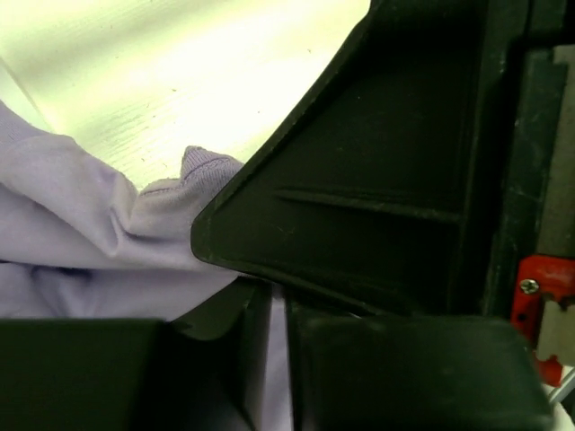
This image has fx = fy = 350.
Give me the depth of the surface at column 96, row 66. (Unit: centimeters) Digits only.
21.5
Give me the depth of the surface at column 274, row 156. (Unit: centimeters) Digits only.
9.3
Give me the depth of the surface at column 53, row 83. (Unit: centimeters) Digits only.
20.8
